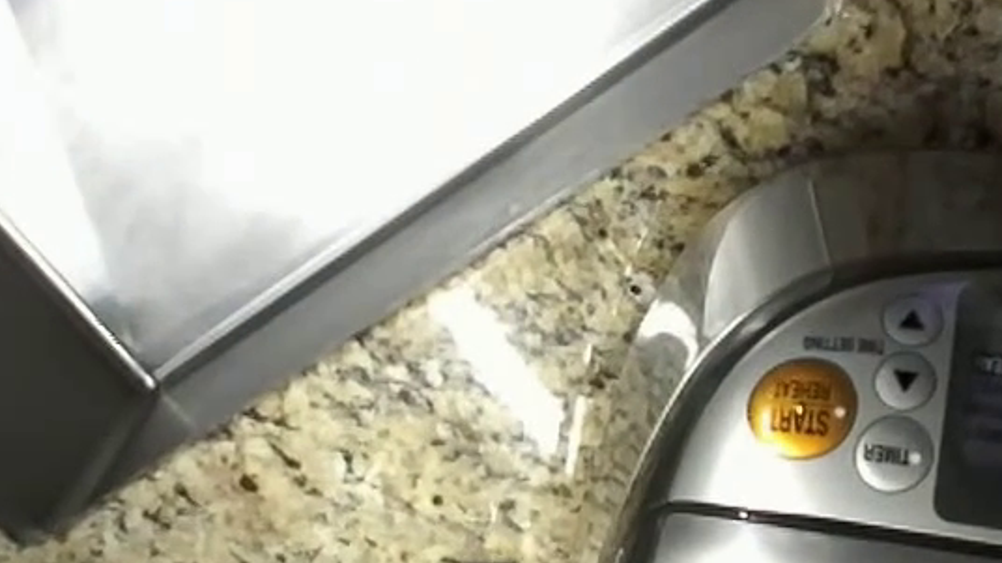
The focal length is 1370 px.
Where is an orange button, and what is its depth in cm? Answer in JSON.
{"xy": [802, 403], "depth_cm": 34.4}
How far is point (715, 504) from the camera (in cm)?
35.0
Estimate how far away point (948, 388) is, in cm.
34.2
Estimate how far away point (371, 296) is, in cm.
55.8
